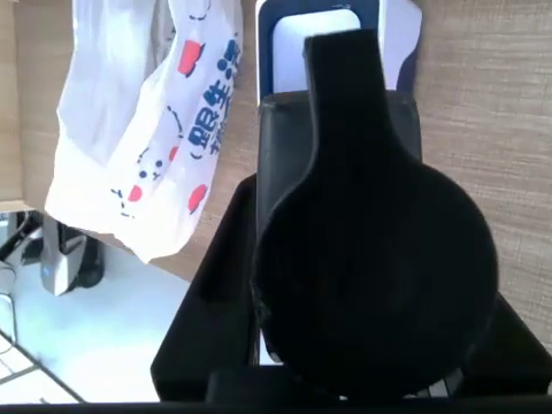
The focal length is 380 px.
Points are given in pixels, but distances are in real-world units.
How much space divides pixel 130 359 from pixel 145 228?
1.677 m

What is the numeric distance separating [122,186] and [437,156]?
0.232 m

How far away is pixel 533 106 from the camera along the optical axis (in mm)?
214

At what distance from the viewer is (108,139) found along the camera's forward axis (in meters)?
0.417

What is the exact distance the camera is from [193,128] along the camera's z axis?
30.7 centimetres

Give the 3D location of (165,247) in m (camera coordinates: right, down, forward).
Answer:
(-0.100, 0.037, 0.345)

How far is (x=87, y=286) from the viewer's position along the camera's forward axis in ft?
5.876

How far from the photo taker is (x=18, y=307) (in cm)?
247.8

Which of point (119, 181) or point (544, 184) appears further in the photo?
point (119, 181)

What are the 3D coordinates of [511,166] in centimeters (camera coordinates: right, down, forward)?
(14.4, -2.5, 22.3)

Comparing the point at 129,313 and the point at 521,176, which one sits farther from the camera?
the point at 129,313

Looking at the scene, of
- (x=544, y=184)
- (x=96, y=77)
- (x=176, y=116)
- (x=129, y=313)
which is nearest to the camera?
(x=544, y=184)

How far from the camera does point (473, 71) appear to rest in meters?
0.232

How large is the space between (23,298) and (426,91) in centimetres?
283.5

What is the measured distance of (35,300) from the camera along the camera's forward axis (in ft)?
7.624

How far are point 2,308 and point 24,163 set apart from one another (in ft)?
8.121

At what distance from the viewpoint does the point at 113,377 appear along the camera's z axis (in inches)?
72.58

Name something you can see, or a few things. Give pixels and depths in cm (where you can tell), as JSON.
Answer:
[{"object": "dark box", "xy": [370, 265]}, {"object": "scanner", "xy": [338, 23]}, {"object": "bag", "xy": [147, 127], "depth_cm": 26.9}]
